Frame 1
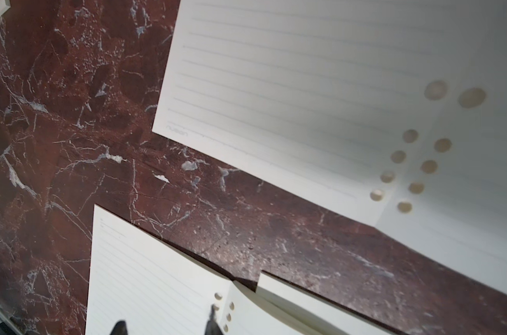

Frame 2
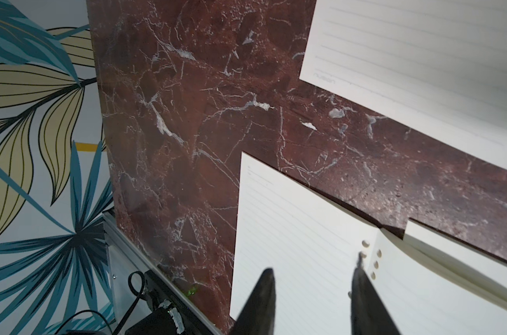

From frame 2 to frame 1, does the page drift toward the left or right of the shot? left
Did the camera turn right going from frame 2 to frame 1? yes
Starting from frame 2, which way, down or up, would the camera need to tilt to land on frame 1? up
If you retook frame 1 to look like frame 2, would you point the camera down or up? down
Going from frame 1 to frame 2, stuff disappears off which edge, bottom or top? top
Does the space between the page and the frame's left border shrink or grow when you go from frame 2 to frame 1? shrink
